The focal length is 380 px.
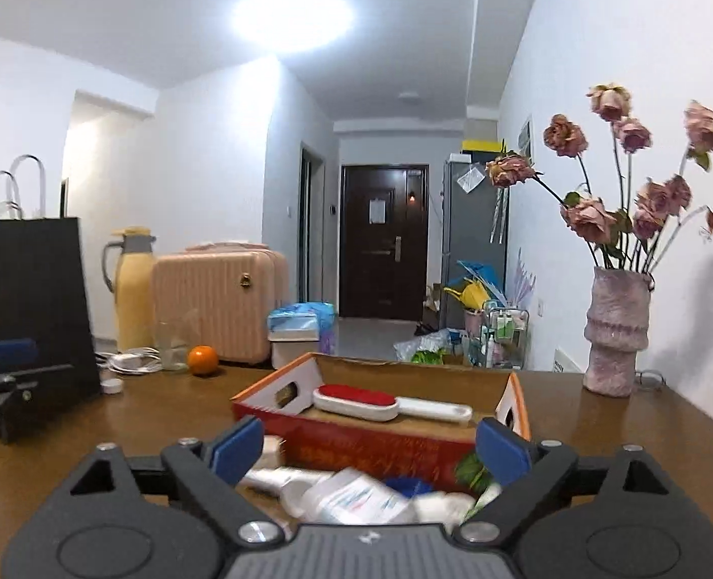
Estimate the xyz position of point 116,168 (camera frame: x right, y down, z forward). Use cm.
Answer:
(-251.3, -134.4, 323.8)

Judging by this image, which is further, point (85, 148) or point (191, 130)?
point (85, 148)

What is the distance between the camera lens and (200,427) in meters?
0.47

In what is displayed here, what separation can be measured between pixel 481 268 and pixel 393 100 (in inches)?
94.02

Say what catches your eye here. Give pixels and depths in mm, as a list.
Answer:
- white bottle [354, 498]: 273 mm
- cardboard box [370, 444]: 351 mm

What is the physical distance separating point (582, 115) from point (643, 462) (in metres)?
1.57

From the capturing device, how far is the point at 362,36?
8.316ft

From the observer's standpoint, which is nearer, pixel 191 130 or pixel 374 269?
pixel 191 130

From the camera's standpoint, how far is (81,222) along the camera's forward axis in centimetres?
338.5

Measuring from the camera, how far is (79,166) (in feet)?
11.06

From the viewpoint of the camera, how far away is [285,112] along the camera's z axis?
126.16 inches

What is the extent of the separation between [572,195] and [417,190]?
448.0cm

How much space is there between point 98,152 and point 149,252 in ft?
12.20

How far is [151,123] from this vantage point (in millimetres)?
3116

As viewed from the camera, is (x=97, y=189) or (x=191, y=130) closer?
(x=191, y=130)

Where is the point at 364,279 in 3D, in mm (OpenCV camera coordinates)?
(101, -130, 5098)

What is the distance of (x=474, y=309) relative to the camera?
2675 mm

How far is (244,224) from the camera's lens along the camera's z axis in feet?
9.74
